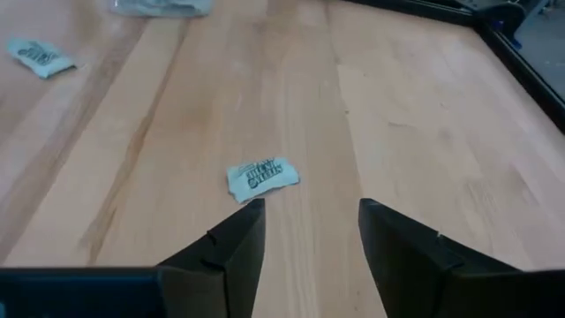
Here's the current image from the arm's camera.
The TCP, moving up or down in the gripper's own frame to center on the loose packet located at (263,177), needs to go 4 cm down.
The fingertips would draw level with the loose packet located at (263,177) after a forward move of 11 cm.
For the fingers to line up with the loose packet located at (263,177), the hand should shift 3 cm left.
